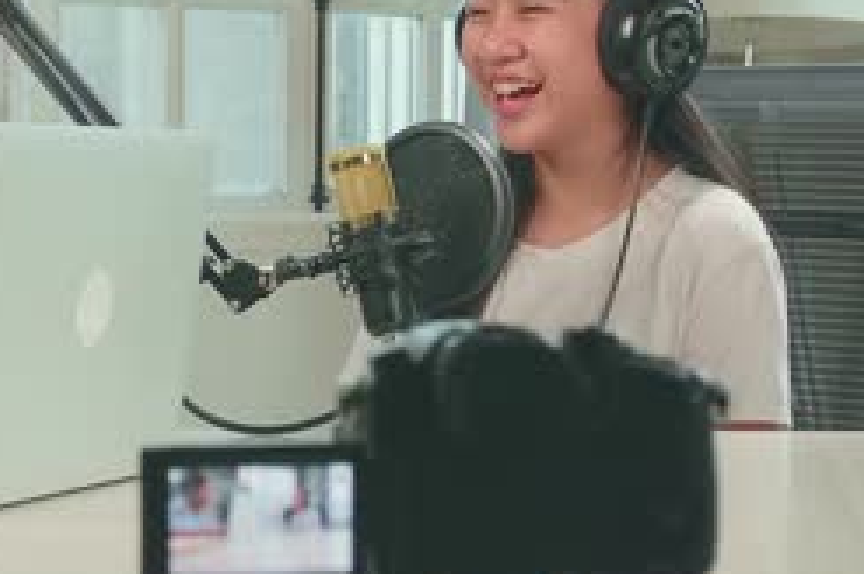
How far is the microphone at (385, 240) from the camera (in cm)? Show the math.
Edge pixels: (356, 146), (411, 326)
Actual size across the view ≈ 12.0 cm
Apparent size = √((411 − 356)² + (326 − 146)²) = 188 px
Focal length ≈ 2380 px
Distance from the camera = focal length × actual size ÷ apparent size = 2380 × 12.0 ÷ 188 = 151.9 cm
